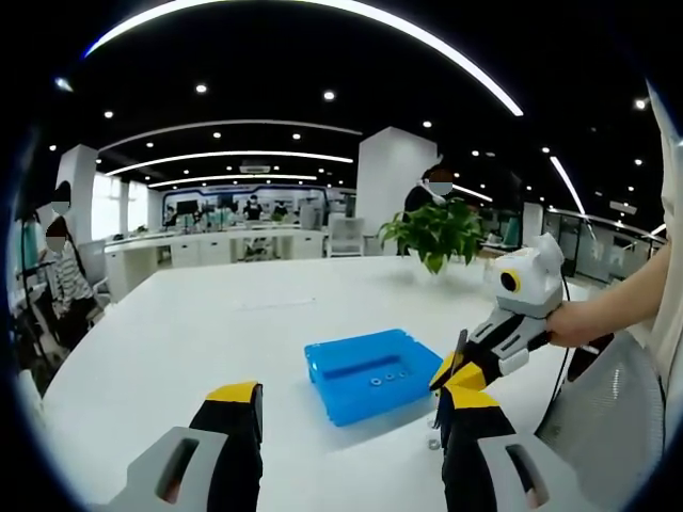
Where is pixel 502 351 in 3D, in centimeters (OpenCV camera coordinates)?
(14.1, 7.0, 17.3)

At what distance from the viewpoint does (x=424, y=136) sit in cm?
318.2

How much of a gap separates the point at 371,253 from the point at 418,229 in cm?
246.1

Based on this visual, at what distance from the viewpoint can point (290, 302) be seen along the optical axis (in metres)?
0.592

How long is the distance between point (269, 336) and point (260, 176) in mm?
5332

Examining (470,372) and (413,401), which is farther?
(413,401)

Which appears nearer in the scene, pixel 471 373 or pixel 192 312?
pixel 471 373

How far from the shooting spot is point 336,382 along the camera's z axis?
302 millimetres

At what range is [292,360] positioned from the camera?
35.0 cm

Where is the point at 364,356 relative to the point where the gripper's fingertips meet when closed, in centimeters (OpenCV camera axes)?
(1.2, 6.7, 22.9)

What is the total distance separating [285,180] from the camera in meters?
4.807

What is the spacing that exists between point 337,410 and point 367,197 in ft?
12.191

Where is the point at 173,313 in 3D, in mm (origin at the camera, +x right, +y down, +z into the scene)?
(-473, 91, 442)

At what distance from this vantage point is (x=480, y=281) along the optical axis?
0.933m

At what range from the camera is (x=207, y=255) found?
7.252 feet

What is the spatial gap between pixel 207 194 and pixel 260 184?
1449 millimetres

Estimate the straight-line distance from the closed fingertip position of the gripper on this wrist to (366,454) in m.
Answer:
0.149

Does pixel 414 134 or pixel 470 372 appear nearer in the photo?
pixel 470 372

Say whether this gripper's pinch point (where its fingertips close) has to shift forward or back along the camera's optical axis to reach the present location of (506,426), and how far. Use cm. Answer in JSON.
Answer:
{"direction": "back", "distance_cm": 5.3}

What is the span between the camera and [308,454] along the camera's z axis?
181mm

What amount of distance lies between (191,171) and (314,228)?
408.4 cm

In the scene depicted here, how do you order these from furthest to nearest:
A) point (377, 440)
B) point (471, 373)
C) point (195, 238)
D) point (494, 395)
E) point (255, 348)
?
point (195, 238) > point (255, 348) > point (494, 395) > point (377, 440) > point (471, 373)

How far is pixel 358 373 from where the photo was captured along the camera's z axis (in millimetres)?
324

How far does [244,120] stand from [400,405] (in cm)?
411.7

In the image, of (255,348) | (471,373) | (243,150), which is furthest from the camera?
(243,150)

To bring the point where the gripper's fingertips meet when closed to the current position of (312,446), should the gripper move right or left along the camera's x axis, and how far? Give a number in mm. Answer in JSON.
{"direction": "left", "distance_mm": 50}

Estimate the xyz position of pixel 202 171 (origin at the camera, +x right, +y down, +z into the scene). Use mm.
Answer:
(-3829, -2697, 4225)
